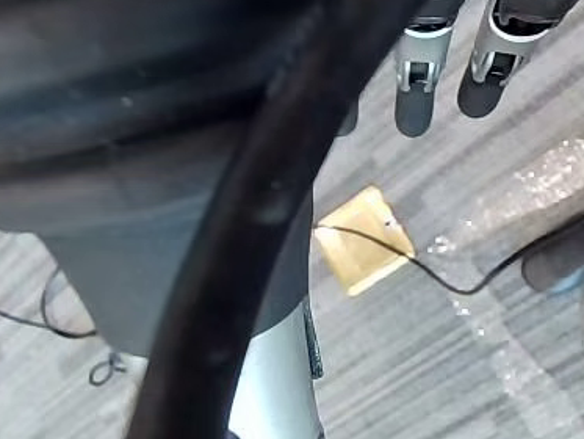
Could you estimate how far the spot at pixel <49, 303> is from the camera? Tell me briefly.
Close to 0.879 m.
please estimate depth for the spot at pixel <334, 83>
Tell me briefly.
Close to 0.057 m.
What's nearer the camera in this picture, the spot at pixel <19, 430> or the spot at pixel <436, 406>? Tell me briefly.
The spot at pixel <436, 406>, I think.
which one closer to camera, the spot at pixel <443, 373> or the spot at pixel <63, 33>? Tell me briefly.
The spot at pixel <63, 33>.
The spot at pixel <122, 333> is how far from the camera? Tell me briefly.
Close to 0.083 m.
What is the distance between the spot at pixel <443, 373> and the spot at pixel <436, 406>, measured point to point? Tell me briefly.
0.045 m or so.
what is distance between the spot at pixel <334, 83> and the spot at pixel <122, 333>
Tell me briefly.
Around 0.055 m.
